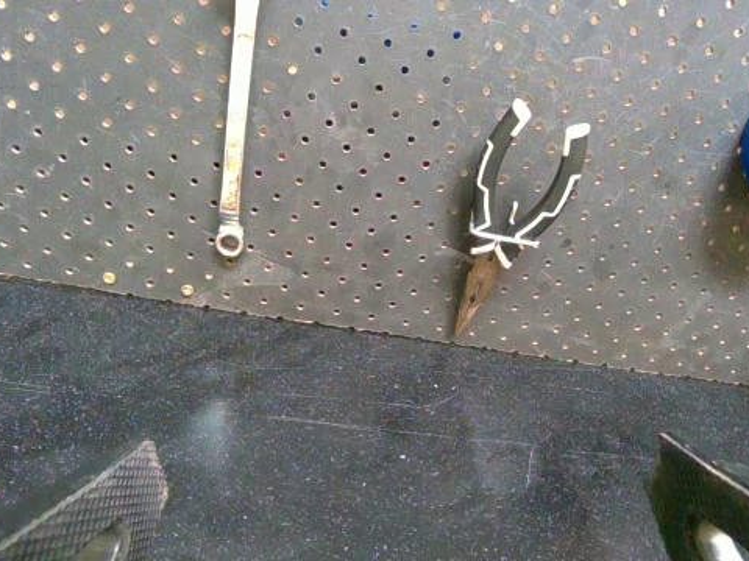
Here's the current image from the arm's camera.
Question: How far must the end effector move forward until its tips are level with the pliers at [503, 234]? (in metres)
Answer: 0.23 metres

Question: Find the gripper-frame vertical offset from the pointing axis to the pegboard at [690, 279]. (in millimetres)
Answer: Down by 93 millimetres

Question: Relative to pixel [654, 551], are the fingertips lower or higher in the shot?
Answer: Higher

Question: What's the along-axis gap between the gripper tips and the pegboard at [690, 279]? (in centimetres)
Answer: 28 centimetres

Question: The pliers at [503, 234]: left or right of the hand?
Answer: Right

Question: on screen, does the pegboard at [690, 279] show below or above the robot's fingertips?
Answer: Above

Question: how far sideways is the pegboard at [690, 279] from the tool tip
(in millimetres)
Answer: Right by 205 millimetres

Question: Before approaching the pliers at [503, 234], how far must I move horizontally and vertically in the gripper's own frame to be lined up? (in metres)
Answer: Right by 0.05 metres and down by 0.04 metres

